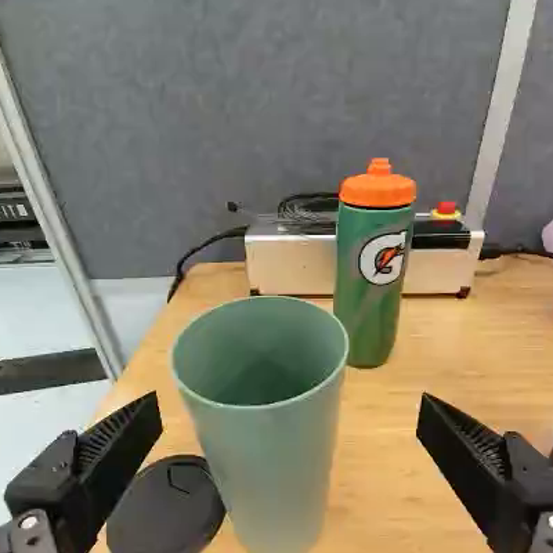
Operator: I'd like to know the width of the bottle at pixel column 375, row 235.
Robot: around 0.07m
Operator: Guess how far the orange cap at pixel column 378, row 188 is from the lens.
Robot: around 0.28m
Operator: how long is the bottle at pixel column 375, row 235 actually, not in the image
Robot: around 0.22m
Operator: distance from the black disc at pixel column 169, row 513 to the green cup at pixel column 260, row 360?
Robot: around 0.15m
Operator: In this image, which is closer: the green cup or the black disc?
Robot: the green cup
